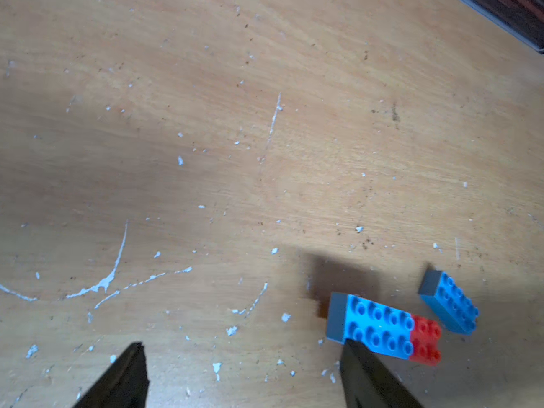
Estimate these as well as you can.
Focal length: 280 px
Check whether the light blue brick at <362, 320> lies right of the TCP. Answer yes or no. yes
What distance along the pointing axis separates the jaws from the light blue brick at <362, 320>, in inches? Number only. 3.2
